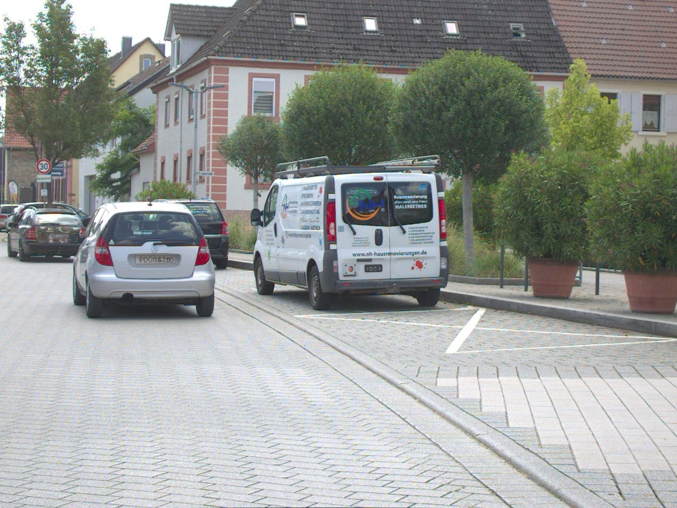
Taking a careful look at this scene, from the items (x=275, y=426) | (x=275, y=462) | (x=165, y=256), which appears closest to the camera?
(x=275, y=462)

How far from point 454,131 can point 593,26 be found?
36070 millimetres

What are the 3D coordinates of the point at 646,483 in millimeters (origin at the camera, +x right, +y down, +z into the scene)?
(1736, 1286, 8217)

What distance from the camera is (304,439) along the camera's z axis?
10.1 m

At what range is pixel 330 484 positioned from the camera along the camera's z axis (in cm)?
850

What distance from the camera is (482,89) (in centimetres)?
2675

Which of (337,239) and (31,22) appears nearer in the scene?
(337,239)

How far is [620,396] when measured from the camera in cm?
1208

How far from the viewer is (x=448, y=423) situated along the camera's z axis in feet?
35.5

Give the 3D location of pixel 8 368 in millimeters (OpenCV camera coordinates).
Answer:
(-3288, 1137, 14369)

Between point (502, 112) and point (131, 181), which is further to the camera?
point (131, 181)

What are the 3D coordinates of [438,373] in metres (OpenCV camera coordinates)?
(0.95, 1.13, 13.83)

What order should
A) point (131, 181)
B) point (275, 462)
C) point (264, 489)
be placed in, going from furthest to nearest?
point (131, 181) → point (275, 462) → point (264, 489)

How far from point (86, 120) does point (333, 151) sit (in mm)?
24666

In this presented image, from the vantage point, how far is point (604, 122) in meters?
45.7

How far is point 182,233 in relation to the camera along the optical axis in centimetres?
1937

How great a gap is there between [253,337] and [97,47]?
4221 cm

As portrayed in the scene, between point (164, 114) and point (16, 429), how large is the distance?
6889 centimetres

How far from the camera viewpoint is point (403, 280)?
20380mm

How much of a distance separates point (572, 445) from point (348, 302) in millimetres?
11313

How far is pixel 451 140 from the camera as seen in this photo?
88.2ft

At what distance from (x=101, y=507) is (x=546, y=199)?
14.0m

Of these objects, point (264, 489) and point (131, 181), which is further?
point (131, 181)
